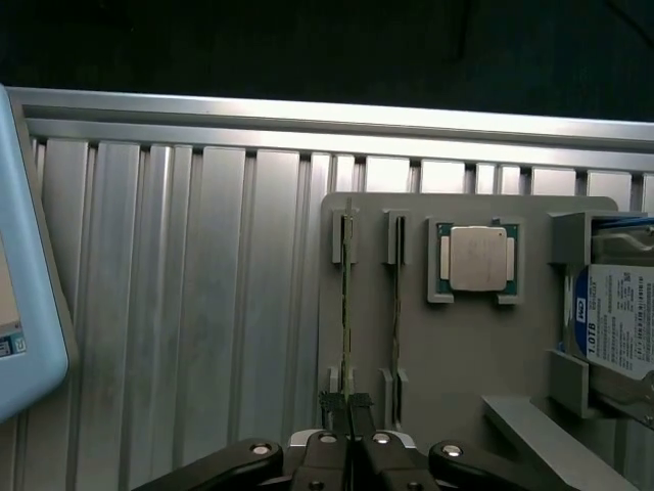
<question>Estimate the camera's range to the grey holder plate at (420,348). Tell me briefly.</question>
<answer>Approximately 0.280 m.</answer>
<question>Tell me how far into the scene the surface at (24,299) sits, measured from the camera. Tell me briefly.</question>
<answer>0.256 m, roughly.</answer>
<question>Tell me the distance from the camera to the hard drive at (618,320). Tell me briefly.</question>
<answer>Somewhere near 0.219 m.</answer>
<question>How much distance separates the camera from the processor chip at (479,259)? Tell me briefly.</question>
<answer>Roughly 0.266 m from the viewpoint.</answer>
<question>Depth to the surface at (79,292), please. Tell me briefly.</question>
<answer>Roughly 0.295 m.</answer>
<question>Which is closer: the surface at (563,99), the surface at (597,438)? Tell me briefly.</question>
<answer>The surface at (597,438), by the look of it.</answer>
